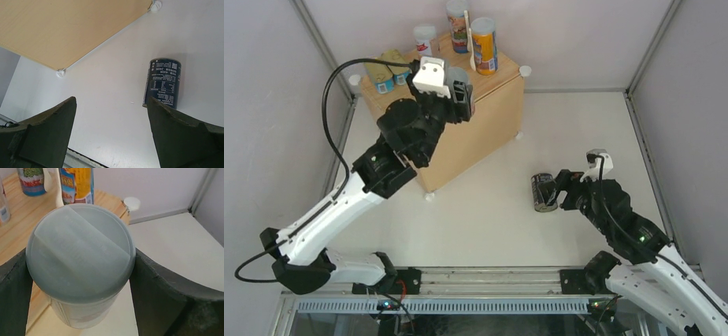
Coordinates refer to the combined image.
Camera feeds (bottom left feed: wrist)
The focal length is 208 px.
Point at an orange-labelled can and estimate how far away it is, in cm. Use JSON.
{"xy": [75, 170], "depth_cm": 33.9}
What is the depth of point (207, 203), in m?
0.867
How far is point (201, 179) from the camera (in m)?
0.839
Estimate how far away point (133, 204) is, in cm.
43.4
